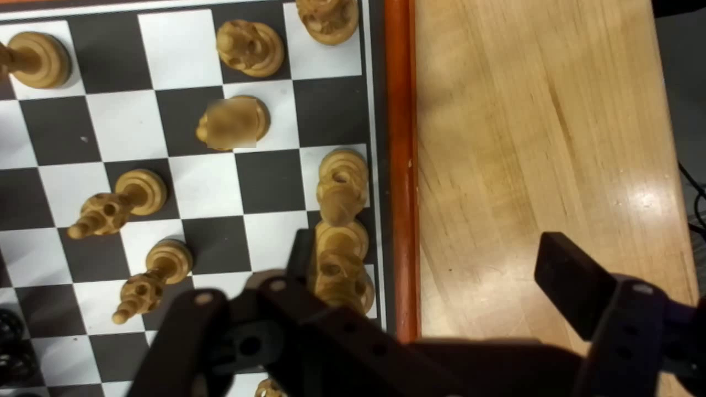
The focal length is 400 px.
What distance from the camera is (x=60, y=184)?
24.6cm

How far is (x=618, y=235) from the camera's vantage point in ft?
0.917

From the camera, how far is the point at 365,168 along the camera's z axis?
0.234 m

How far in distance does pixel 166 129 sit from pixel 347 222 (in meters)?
0.134

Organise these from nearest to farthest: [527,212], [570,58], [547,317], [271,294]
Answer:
[271,294]
[570,58]
[527,212]
[547,317]

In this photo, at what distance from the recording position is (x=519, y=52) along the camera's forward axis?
0.245 metres

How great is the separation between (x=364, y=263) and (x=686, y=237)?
225 mm

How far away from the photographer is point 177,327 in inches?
3.71

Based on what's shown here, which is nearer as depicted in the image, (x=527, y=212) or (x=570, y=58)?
(x=570, y=58)

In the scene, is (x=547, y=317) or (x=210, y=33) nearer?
(x=210, y=33)

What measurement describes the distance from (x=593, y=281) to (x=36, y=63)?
27.3 centimetres

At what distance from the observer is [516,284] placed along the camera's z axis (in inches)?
11.40

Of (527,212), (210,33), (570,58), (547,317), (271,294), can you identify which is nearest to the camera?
(271,294)

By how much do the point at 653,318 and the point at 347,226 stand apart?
6.50 inches

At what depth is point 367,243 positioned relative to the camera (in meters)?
0.250

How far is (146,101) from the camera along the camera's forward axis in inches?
9.14

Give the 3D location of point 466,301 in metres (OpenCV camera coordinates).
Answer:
(0.082, 0.074, 0.293)

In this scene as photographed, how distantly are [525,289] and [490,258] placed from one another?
0.037 m

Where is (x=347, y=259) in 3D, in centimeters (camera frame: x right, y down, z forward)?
(-0.3, 3.0, 20.0)

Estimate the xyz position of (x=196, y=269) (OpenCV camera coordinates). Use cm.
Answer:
(-10.1, 4.6, 26.2)

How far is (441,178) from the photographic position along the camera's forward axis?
26.7cm

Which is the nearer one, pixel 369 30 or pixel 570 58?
pixel 369 30
